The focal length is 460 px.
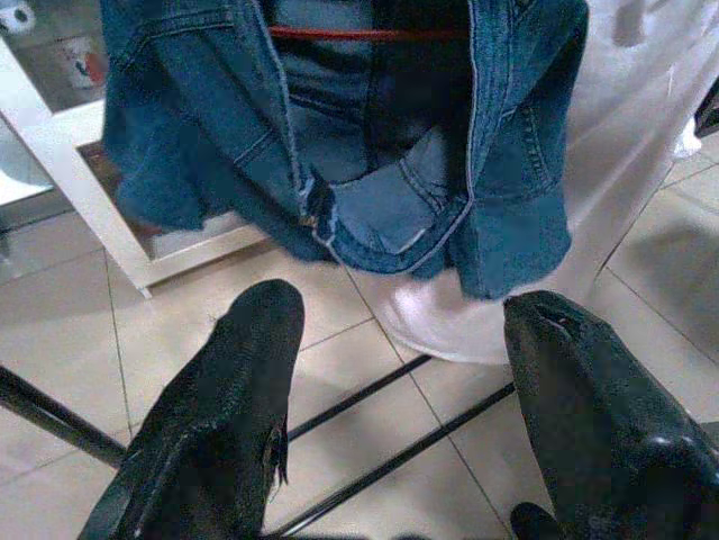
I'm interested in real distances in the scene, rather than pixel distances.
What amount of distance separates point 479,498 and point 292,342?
74.6 cm

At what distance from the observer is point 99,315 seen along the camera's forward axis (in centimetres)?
96.4

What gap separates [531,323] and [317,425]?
0.77 meters

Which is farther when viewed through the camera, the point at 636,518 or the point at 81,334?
the point at 81,334

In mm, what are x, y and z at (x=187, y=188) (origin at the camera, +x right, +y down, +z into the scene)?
(-140, -66, 362)

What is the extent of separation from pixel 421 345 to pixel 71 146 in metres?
0.67

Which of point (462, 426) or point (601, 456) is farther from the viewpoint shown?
point (462, 426)

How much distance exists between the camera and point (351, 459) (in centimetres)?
76.4

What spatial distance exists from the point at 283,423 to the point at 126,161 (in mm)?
331

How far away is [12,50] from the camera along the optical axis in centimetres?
61.3

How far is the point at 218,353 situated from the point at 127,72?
30.0cm

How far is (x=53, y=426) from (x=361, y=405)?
1.783 ft

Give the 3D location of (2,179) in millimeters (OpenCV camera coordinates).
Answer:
(-897, -229, 1126)

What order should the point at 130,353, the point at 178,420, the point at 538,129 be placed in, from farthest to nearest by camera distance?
the point at 130,353 > the point at 538,129 > the point at 178,420

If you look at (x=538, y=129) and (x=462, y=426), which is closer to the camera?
(x=538, y=129)

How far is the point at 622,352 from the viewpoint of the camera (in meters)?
0.07

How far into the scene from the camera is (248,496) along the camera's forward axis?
0.231 ft

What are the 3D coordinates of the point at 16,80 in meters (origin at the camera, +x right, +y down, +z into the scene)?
(-0.478, -0.264, 0.624)

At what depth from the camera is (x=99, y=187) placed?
2.559 ft

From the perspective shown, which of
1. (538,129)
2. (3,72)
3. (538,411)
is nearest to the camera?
(538,411)

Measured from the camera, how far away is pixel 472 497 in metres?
0.73

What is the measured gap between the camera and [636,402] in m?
0.06

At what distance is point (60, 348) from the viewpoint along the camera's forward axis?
92.1 centimetres
